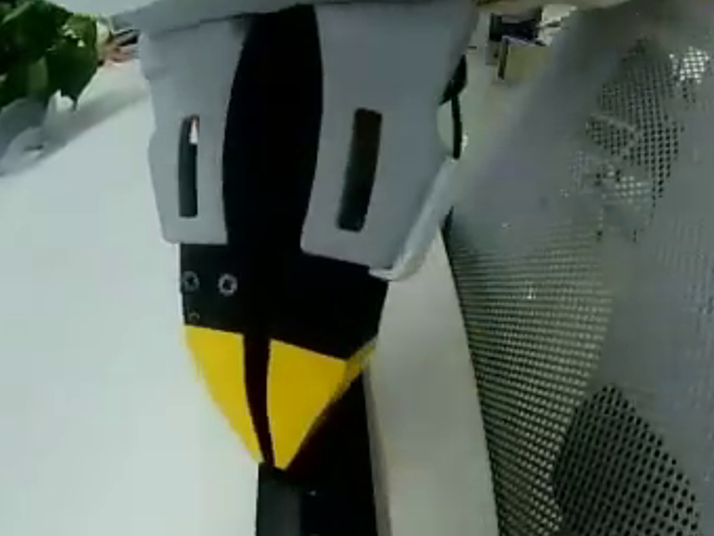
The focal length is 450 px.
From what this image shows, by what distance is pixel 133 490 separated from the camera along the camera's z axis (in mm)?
127

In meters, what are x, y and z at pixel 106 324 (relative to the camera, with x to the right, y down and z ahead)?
(-0.126, 0.022, 0.197)

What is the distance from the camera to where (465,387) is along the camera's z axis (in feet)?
0.572

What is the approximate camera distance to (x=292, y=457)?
0.117 meters

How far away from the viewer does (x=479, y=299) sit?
0.213 meters

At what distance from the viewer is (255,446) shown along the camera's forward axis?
12.0cm

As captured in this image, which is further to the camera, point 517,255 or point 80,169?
point 80,169

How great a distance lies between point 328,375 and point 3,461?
151mm

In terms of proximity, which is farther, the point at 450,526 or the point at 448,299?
the point at 448,299

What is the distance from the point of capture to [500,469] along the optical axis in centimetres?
14.8

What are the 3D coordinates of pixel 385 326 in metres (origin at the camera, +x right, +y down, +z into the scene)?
(0.013, 0.027, 0.202)

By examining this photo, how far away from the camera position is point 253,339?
4.36 inches

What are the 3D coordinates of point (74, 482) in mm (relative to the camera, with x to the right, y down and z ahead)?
(-106, 73, 126)

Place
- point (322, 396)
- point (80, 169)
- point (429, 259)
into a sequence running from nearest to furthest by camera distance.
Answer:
point (322, 396) < point (429, 259) < point (80, 169)

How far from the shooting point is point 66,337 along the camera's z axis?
18.9 centimetres

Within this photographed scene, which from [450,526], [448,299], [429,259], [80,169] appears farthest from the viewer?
[80,169]

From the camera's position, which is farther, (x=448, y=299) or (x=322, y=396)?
(x=448, y=299)

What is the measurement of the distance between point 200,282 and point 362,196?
1.89 inches

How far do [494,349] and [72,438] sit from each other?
18.3 cm

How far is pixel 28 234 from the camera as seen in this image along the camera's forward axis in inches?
11.14

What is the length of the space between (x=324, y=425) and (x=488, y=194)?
6.45 inches

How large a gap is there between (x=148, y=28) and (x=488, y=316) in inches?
6.96

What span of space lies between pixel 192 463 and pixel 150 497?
0.020 metres
